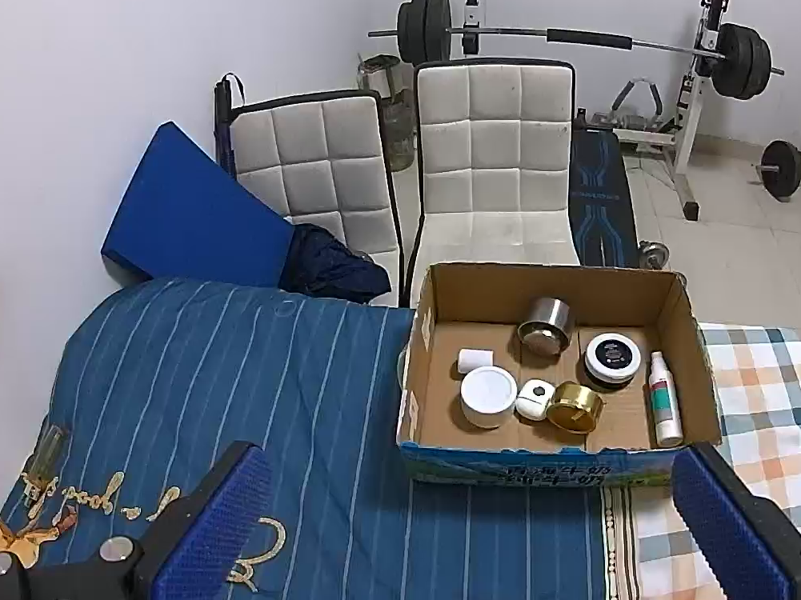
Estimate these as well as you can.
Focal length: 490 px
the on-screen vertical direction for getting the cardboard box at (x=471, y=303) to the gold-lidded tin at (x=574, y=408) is down
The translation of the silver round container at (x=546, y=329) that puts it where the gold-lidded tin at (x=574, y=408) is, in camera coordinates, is 0.9 inches right, 3.4 inches down and 2.7 inches back.
